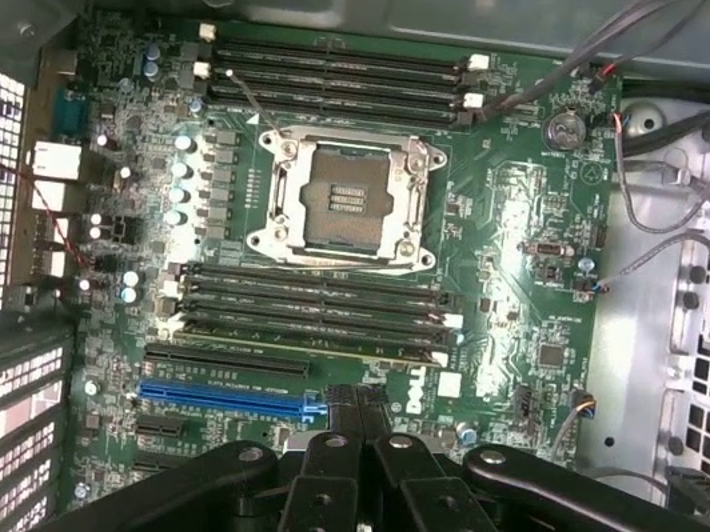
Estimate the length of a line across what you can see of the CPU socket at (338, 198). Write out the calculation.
Real size ≈ 8.4 cm
Edge pixels: (270, 192), (424, 207)
Size in the image = √((424 − 270)² + (207 − 192)²) = 155 px
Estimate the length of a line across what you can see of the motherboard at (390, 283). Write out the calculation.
Real size ≈ 28.0 cm
Edge pixels: (84, 259), (595, 300)
Size in the image = √((595 − 84)² + (300 − 259)²) = 513 px
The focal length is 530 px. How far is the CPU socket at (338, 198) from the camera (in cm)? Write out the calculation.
Depth = focal length × real size ÷ size in the image = 530 × 8.4 ÷ 155 = 28.7 cm
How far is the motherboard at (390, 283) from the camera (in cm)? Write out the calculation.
Depth = focal length × real size ÷ size in the image = 530 × 28.0 ÷ 513 = 28.9 cm
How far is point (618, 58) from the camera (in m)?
0.270
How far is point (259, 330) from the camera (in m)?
0.290
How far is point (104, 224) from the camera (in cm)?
28.6
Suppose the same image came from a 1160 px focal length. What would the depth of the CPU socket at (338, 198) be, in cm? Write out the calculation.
Depth = focal length × real size ÷ size in the image = 1160 × 8.4 ÷ 155 = 62.9 cm
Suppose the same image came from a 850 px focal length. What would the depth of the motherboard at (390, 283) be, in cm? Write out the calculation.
Depth = focal length × real size ÷ size in the image = 850 × 28.0 ÷ 513 = 46.4 cm
